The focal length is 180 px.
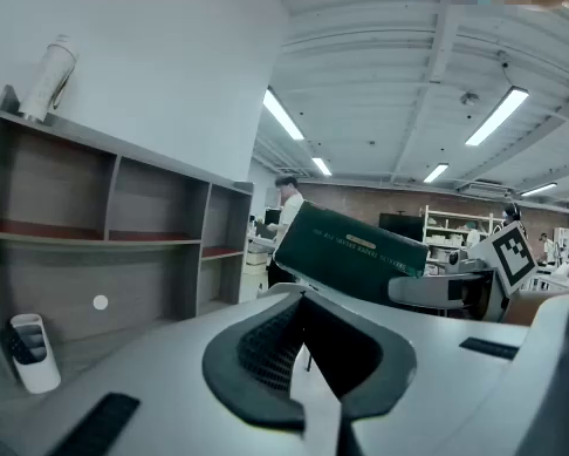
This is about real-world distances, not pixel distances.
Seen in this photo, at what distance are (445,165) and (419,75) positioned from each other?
2.417 meters

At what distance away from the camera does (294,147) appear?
353.7 centimetres

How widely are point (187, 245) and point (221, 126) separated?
0.543 meters

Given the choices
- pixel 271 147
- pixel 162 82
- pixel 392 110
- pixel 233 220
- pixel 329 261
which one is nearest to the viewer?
pixel 329 261

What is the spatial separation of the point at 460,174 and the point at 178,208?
538.1 centimetres

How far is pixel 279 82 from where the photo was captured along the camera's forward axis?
5.872 feet

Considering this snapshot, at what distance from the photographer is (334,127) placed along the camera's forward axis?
2595 millimetres

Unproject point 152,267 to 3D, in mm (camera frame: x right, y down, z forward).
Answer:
(-471, 151, 560)

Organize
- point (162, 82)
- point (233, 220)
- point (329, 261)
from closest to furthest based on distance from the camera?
point (329, 261) → point (162, 82) → point (233, 220)

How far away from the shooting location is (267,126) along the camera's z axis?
9.311ft

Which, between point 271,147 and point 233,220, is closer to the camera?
point 233,220

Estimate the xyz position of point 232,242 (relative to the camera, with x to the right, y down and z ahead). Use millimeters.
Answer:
(-257, 71, 862)

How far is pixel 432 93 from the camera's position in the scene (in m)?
1.277

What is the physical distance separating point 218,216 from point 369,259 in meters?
0.774

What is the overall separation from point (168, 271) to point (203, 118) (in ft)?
2.041

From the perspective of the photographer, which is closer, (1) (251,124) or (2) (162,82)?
(2) (162,82)

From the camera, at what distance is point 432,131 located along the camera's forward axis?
2.023 m

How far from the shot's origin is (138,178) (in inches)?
18.65

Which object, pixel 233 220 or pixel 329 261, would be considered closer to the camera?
pixel 329 261

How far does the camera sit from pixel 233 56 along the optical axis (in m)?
0.624

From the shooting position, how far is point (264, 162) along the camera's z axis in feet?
12.947

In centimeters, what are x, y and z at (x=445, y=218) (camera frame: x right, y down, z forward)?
(417.5, -14.4, 357.7)

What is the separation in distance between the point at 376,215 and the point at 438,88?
3.464 metres
